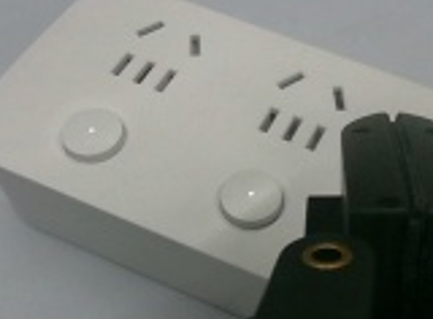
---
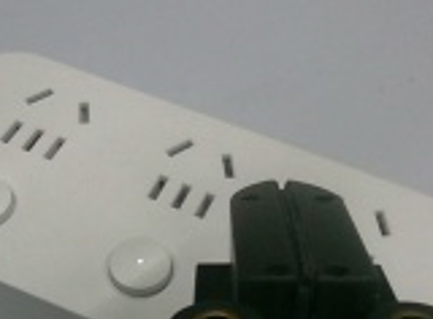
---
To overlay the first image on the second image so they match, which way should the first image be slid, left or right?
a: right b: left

b

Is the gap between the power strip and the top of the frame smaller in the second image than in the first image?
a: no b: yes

a

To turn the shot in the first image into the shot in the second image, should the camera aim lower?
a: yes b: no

b

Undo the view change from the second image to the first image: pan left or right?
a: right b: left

a

